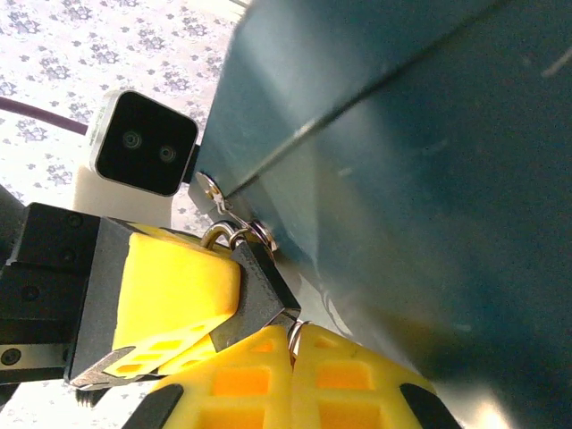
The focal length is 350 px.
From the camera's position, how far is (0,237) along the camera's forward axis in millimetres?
178

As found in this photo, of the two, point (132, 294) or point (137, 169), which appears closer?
point (132, 294)

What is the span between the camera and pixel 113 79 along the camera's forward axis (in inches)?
24.86

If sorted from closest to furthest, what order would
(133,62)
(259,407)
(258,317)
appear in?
(259,407) → (258,317) → (133,62)

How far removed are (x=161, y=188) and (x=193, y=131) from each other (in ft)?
0.108

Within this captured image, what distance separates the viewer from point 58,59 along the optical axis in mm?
607

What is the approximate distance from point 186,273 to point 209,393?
46mm

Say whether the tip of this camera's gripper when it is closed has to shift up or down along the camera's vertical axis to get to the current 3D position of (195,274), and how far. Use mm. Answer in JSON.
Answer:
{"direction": "up", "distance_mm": 18}

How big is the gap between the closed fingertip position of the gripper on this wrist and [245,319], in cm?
1.6

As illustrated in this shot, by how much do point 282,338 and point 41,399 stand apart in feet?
2.168

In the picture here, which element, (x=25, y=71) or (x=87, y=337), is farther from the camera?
(x=25, y=71)

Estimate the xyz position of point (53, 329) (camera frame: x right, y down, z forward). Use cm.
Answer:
(-9.4, 4.6, 13.9)

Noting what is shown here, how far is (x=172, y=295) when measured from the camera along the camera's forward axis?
0.334 feet

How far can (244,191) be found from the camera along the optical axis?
0.329 feet

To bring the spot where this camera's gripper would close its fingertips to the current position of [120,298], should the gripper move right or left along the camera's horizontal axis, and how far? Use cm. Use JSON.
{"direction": "left", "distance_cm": 5.2}

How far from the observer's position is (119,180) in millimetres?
161

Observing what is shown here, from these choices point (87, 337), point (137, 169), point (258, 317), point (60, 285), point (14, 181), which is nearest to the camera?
point (258, 317)

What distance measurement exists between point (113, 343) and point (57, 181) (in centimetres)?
61.7

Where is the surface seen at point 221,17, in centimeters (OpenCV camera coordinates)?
(-13.1, -39.3, 68.9)

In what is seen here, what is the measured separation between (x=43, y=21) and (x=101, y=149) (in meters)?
0.645

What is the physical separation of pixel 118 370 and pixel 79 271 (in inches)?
1.85

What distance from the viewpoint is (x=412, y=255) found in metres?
0.059

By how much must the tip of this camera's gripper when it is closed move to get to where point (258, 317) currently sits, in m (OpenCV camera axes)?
(-0.009, -0.007, 0.003)

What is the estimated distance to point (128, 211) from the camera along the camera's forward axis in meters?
0.173

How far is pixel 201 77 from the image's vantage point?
676 millimetres

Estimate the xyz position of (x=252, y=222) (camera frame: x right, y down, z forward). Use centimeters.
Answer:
(-1.1, 0.2, 10.8)
